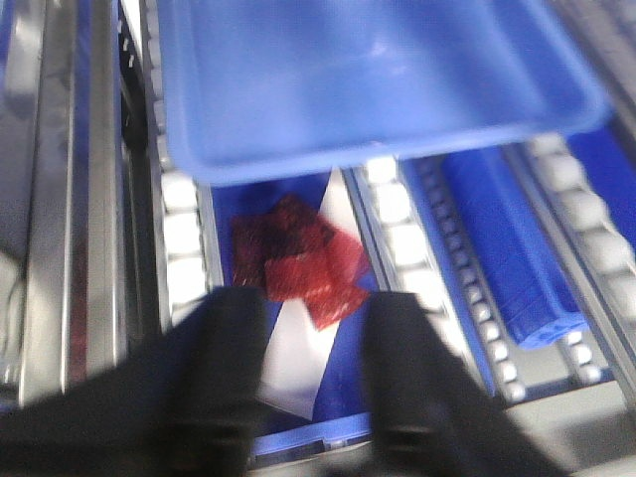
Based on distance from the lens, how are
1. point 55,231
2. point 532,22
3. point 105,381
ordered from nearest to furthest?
point 105,381
point 55,231
point 532,22

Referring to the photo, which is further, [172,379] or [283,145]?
[283,145]

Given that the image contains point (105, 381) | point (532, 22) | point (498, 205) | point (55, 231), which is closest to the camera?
point (105, 381)

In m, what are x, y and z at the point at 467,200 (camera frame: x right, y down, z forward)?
(0.289, -0.029, 0.882)

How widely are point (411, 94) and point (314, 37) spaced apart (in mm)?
101

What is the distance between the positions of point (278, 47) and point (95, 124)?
16.2cm

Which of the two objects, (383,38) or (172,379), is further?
(383,38)

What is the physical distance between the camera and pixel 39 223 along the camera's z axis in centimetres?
33.0

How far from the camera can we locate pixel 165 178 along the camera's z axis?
0.37 metres

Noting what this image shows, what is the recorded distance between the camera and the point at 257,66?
1.331ft

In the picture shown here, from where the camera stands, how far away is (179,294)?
13.73 inches

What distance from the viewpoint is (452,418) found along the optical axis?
7.0 cm

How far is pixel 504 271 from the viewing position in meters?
0.81

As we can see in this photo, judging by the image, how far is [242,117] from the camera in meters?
0.38

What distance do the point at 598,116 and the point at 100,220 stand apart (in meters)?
0.37

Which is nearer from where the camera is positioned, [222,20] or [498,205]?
[222,20]

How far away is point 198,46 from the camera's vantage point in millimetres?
406

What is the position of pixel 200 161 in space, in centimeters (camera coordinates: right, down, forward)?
(-7.4, -3.9, 34.3)

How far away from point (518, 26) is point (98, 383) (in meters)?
0.46

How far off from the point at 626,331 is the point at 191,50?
37.8 cm

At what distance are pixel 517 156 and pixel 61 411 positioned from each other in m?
0.41

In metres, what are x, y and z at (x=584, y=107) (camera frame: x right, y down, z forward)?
(0.212, -0.083, 0.377)

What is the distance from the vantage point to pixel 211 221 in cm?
37.7
